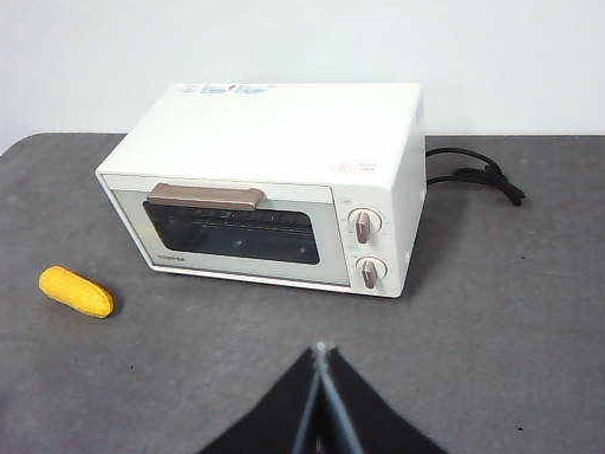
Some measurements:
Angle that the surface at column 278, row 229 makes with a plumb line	2°
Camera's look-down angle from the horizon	42°
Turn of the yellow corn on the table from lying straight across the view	28°
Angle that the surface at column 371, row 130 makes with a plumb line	89°
